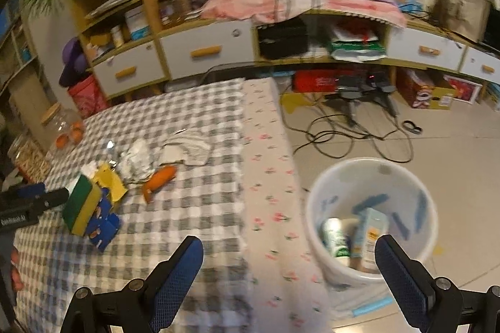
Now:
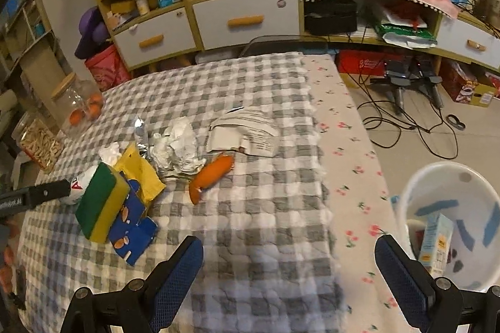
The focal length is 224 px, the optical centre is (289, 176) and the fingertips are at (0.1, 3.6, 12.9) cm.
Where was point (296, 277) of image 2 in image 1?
[212, 253]
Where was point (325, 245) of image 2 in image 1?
[235, 228]
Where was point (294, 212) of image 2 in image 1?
[214, 204]
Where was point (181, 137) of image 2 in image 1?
[138, 153]
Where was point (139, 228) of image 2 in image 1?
[108, 221]
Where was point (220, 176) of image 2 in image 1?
[165, 182]
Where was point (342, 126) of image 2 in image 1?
[264, 137]
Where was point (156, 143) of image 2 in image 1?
[122, 160]
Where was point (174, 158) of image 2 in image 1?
[133, 170]
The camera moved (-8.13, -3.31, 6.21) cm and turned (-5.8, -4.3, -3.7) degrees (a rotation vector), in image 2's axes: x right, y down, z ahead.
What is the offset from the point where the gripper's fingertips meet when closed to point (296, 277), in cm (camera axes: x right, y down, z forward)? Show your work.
In image 1: (212, 253)
Lens distortion: too large to triangulate
Estimated depth ≈ 18.7 cm
Right of the camera ≈ 0.7 cm
Down from the camera ≈ 9.2 cm
From the fingertips = (right, down, depth) - fingertips = (0.7, 9.2, 18.7) - (0.1, 3.6, 12.9) = (0.6, 5.6, 5.8) cm
Between the fingers? no
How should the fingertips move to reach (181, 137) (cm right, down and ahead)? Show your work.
In image 1: (138, 153)
Lens distortion: too large to triangulate
Estimated depth ≈ 23.1 cm
Right of the camera ≈ -12.3 cm
Down from the camera ≈ -4.5 cm
From the fingertips = (right, down, depth) - fingertips = (-12.3, -4.5, 23.1) - (0.1, 3.6, 12.9) = (-12.4, -8.1, 10.2) cm
Between the fingers? no
